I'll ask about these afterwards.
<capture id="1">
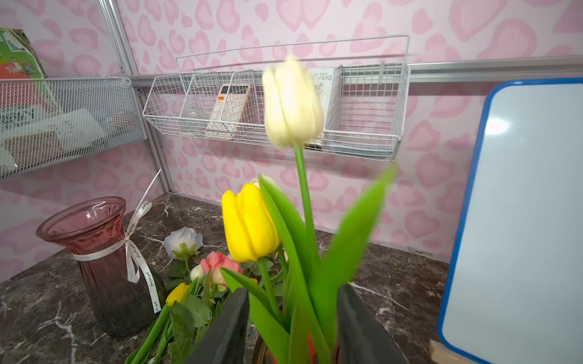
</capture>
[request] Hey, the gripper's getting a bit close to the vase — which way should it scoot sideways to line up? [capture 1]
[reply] Left
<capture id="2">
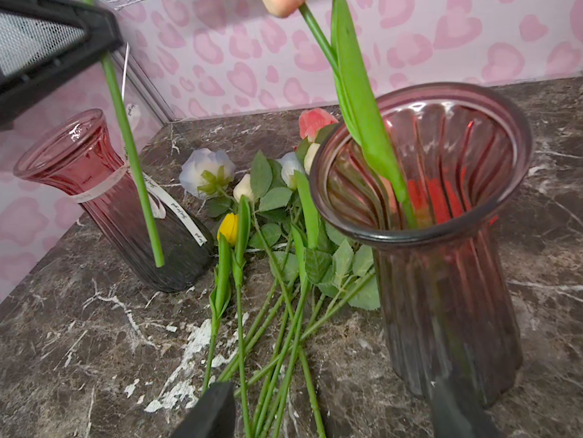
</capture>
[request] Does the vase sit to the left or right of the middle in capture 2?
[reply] Left
